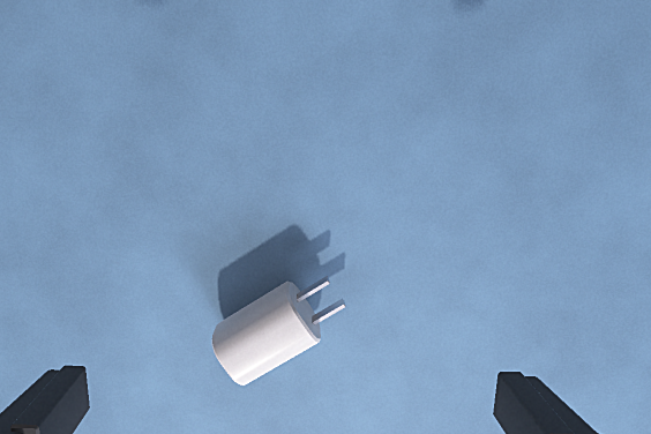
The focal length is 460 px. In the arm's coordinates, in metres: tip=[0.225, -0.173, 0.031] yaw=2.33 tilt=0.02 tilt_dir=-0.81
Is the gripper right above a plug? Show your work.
Plug: at (270, 331)
Spot straight below the gripper: (295, 262)
Gap right in the picture ≈ -0.009 m
Gap up in the picture ≈ -0.021 m
Picture right, in the arm's axes = (cos(yaw), sin(yaw)) = (cos(2.33), sin(2.33)) = (-0.688, 0.725)
Picture up, in the arm's axes = (-sin(yaw), cos(yaw)) = (-0.725, -0.688)
Move = gap right · picture right + gap up · picture up = -0.009 · (-0.688, 0.725) + (-0.021) · (-0.725, -0.688) = (0.021, 0.008) m
New position = tip + move = (0.225, -0.173) + (0.021, 0.008) = (0.246, -0.165) m
Length of the move = √(0.021² + 0.008²) = 0.022 m
Lined up (within 0.02 m)? 0.022 ≥ 0.02, so no
